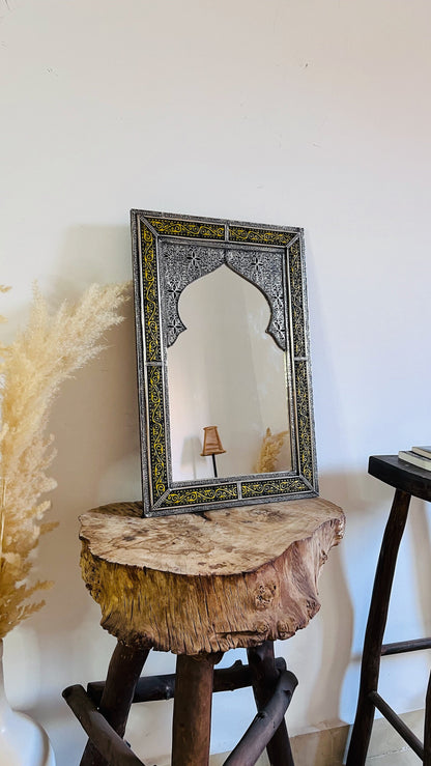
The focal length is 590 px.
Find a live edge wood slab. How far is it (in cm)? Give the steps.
Position in the image: (208, 572)
Opposite edges: (86, 583), (324, 560)
Size in pixels = √((324 − 86)² + (583 − 560)²) = 239 px
Real size ≈ 42.0 cm
Depth = focal length × real size / size in pixels = 590 × 42.0 / 239 = 103.7 cm
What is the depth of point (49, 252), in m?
1.445
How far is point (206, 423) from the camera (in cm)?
140.3
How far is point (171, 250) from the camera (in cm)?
140.7
